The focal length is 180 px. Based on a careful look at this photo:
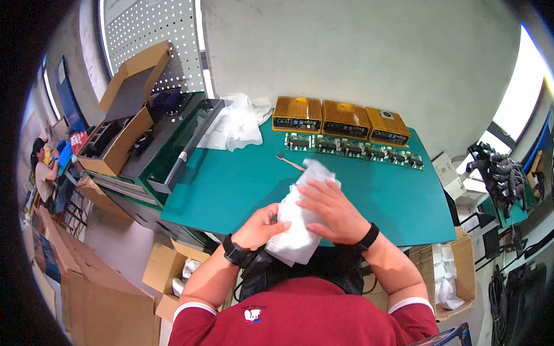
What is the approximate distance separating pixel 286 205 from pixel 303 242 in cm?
8.1

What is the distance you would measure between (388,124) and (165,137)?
83.1 centimetres

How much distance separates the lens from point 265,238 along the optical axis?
31.7 cm

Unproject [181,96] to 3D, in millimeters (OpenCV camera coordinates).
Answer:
(-434, -344, 679)

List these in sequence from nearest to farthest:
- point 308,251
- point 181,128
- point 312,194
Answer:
point 312,194
point 308,251
point 181,128

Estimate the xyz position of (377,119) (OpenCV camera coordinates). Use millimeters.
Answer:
(404, -223, 629)

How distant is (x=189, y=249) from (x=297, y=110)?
34.40 inches

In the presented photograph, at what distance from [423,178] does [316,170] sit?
503 millimetres

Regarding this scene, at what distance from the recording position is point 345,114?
0.639m

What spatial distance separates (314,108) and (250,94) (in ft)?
1.011

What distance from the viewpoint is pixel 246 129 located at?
66.6 cm

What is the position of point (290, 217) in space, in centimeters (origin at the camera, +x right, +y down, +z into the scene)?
(2.5, 8.7, 34.8)

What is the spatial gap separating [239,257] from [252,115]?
0.583m

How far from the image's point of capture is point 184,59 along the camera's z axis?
1.834 ft

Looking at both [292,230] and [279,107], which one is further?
[279,107]

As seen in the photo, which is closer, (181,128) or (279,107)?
(181,128)

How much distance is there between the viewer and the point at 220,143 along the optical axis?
61.4 cm

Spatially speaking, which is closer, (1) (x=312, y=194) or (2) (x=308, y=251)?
(1) (x=312, y=194)

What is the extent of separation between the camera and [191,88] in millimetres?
670

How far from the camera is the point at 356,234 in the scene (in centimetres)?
27.6

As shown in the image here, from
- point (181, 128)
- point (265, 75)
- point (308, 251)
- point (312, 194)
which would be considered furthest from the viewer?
point (265, 75)

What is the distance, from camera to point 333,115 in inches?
25.03

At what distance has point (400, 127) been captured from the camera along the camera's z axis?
0.605 metres
